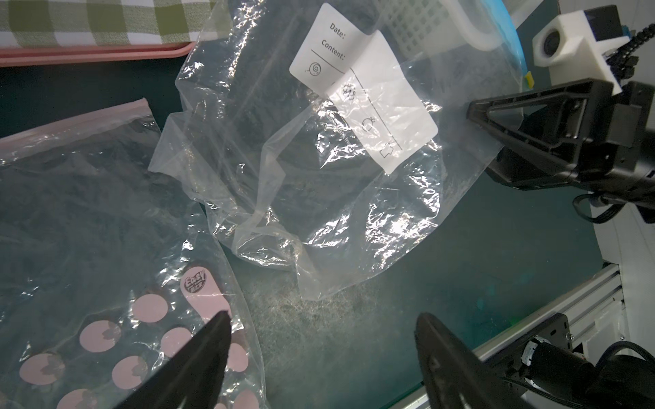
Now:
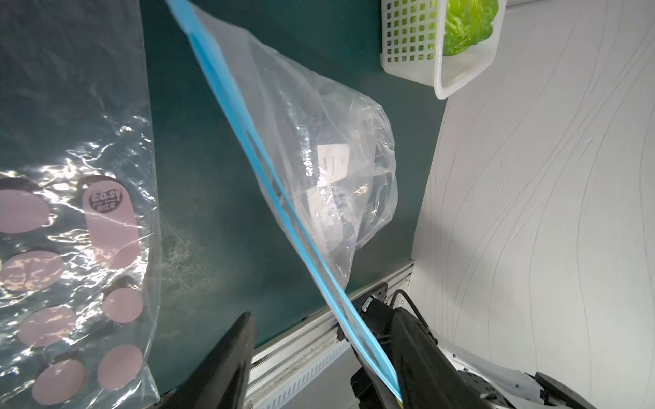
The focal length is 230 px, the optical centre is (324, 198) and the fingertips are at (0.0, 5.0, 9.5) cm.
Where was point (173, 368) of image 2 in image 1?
out of view
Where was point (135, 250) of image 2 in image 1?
[227, 311]
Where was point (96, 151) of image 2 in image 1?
[179, 251]
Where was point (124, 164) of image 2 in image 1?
[200, 250]
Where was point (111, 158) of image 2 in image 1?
[190, 250]
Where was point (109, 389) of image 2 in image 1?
out of view
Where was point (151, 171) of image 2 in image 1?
[217, 248]
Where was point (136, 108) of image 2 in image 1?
[189, 209]
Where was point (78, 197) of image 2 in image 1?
[180, 285]
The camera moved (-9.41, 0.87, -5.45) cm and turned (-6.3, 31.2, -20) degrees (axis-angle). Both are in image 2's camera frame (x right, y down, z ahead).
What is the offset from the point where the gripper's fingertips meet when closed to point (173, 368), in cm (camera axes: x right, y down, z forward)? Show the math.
Match in image 1: out of view, so can't triangulate
Depth ≈ 22.9 cm
Right of the camera ≈ -15.0 cm
Down from the camera ≈ 16.0 cm
From the fingertips = (right, down, depth) − fingertips = (-15.0, 16.0, 22.9) − (0.0, 5.0, 9.5) = (-15.0, 11.0, 13.4) cm
Would the fingertips close on that exact spot? no
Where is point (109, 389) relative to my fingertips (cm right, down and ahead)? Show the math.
Match in image 1: out of view, so can't triangulate
Depth ≈ 18.9 cm
Right of the camera ≈ -17.7 cm
Down from the camera ≈ 14.9 cm
From the fingertips = (right, down, depth) − fingertips = (-17.7, 14.9, 18.9) − (0.0, 5.0, 9.5) = (-17.7, 9.9, 9.4) cm
Would the fingertips close on that exact spot? no
